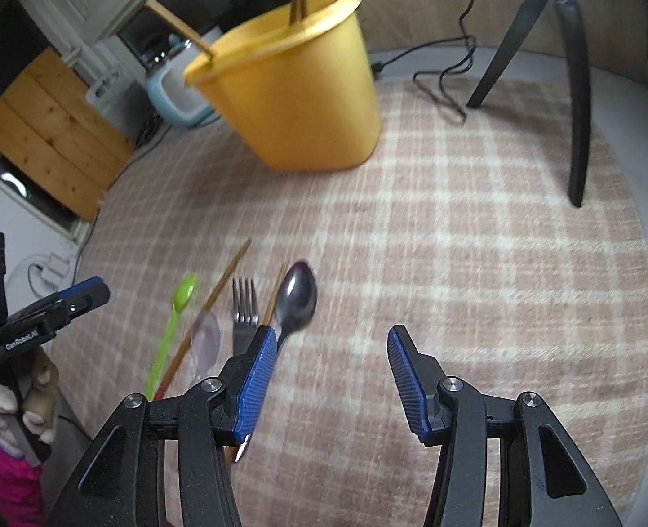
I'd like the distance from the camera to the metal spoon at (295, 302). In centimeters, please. ~18.9cm
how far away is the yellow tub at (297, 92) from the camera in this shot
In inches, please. ~6.5in
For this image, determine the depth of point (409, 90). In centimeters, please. ~26.9cm
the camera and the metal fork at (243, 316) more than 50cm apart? No
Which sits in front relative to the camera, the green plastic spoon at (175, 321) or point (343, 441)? Point (343, 441)
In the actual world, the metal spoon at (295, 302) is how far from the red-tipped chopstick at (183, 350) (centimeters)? ~12.9cm
